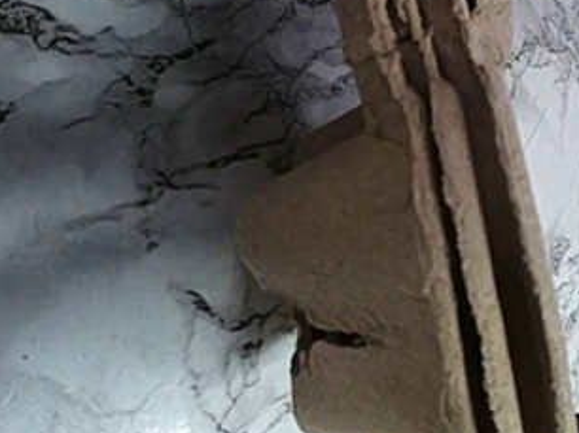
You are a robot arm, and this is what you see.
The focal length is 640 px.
**Question:** Does point (103, 87) lie farther from the camera than point (422, 118)? Reply YES or NO.
**Answer:** YES

**Question:** For this image, determine the depth of point (14, 398). Use centimeters. Reply in plain English.
**Answer:** Seen from the camera, point (14, 398) lies at a depth of 11.2 cm.

**Question:** How do point (483, 212) and point (360, 384) compare, which is closer to the camera? Reply in plain English.
**Answer:** Of point (483, 212) and point (360, 384), the one in front from the camera's view is point (483, 212).

